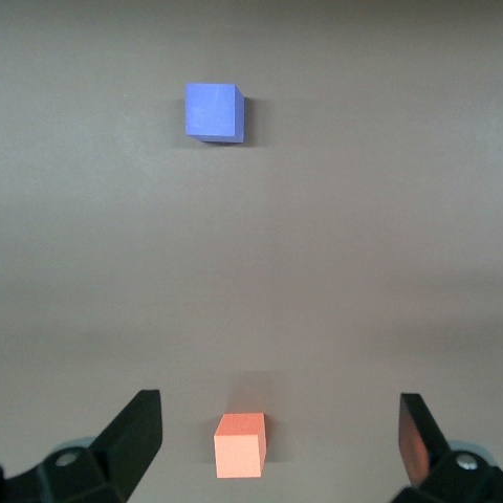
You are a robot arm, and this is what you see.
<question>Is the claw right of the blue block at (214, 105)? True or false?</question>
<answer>true</answer>
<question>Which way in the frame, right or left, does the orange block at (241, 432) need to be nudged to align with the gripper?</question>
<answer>right</answer>
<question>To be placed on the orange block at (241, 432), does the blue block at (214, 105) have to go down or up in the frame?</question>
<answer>down</answer>
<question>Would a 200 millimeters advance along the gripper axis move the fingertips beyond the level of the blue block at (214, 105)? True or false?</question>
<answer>false</answer>
